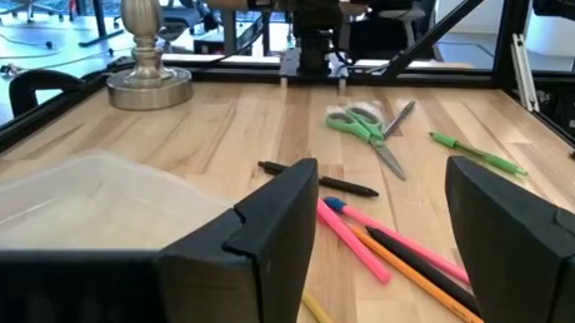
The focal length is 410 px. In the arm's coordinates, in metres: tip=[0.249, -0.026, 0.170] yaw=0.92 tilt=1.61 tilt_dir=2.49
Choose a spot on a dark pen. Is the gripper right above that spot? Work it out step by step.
Dark pen: at (360, 189)
Where the gripper would land: below the picture
Gap right in the picture ≈ 0.010 m
Gap up in the picture ≈ 0.280 m
Picture right, in the arm's axes = (cos(yaw), sin(yaw)) = (cos(0.92), sin(0.92)) = (0.606, 0.796)
Picture up, in the arm's axes = (-sin(yaw), cos(yaw)) = (-0.796, 0.606)
Move = gap right × picture right + gap up × picture up = 0.010 × (0.606, 0.796) + 0.280 × (-0.796, 0.606) = (-0.217, 0.178) m
New position = tip + move = (0.249, -0.026) + (-0.217, 0.178) = (0.032, 0.152) m
Distance to move = √((-0.217)² + 0.178²) = 0.281 m
Lined up (within 0.02 m)? 0.281 ≥ 0.02, so no
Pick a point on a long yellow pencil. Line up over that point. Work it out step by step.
Long yellow pencil: at (374, 246)
Where the gripper would land: below the picture
Gap right in the picture ≈ 0.021 m
Gap up in the picture ≈ 0.196 m
Picture right, in the arm's axes = (cos(yaw), sin(yaw)) = (cos(0.92), sin(0.92)) = (0.606, 0.796)
Picture up, in the arm's axes = (-sin(yaw), cos(yaw)) = (-0.796, 0.606)
Move = gap right × picture right + gap up × picture up = 0.021 × (0.606, 0.796) + 0.196 × (-0.796, 0.606) = (-0.143, 0.135) m
New position = tip + move = (0.249, -0.026) + (-0.143, 0.135) = (0.106, 0.109) m
Distance to move = √((-0.143)² + 0.135²) = 0.197 m
Lined up to begin with (within 0.02 m)? 0.197 ≥ 0.02, so no
